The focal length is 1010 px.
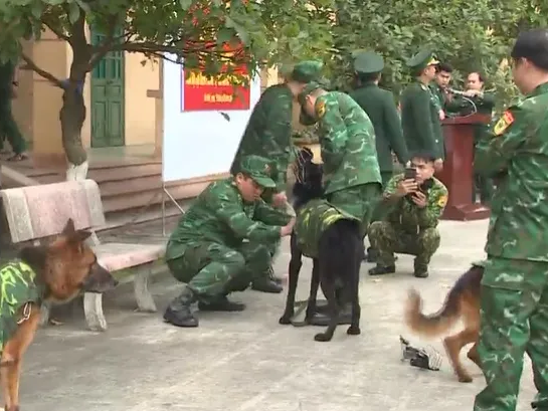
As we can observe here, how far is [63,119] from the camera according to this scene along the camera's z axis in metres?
9.39

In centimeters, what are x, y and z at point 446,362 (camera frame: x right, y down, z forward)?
(113, 102, 660)

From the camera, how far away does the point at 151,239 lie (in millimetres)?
10559

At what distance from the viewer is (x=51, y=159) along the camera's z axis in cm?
1281

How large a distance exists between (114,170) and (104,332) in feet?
19.4

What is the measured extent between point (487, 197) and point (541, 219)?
9.91 meters

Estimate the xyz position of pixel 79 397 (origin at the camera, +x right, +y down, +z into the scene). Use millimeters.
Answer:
(-1105, 1094, 5756)

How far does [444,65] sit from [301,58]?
463 cm

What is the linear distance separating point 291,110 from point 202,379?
3332mm

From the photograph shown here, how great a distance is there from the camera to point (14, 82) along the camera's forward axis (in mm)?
13392

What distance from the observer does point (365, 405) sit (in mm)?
5692

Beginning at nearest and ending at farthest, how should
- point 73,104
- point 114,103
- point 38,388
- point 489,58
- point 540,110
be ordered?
point 540,110
point 38,388
point 73,104
point 489,58
point 114,103

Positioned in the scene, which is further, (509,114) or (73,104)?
(73,104)

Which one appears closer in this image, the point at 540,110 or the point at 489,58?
the point at 540,110

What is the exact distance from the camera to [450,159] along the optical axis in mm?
13396

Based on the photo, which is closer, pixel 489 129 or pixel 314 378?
pixel 489 129

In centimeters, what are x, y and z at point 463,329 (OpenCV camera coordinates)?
(112, 73, 598)

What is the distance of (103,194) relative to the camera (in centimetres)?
1194

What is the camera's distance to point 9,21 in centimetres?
709

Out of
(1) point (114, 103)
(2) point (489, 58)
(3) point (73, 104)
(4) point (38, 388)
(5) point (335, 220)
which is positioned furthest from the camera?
(1) point (114, 103)

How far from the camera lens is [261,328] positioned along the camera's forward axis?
24.8ft

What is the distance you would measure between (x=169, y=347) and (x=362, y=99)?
3.20m

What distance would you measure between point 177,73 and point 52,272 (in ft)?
18.9
